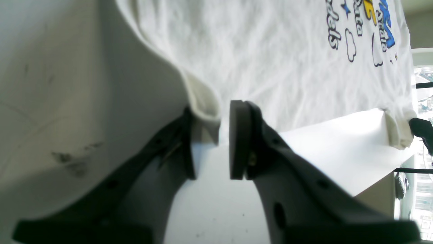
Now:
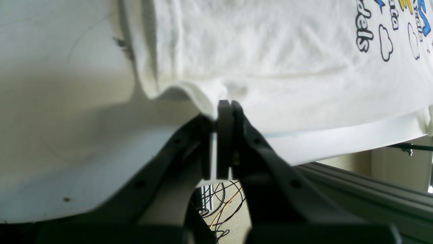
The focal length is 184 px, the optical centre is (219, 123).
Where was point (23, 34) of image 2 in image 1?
out of view
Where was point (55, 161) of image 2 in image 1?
out of view
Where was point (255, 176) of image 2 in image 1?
on the gripper
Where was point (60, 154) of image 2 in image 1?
out of view
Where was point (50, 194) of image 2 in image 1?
out of view
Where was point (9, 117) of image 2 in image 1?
out of view
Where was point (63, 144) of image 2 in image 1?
out of view
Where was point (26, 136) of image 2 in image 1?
out of view
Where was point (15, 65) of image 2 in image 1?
out of view
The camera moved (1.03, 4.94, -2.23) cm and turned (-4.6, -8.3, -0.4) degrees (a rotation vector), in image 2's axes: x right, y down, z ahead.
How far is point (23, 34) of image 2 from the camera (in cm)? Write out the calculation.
Same point in image 1: out of view, so can't triangulate
Estimated depth ≈ 9.1 cm
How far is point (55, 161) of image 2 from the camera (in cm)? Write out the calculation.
Same point in image 1: out of view, so can't triangulate
Estimated depth ≈ 10.1 cm
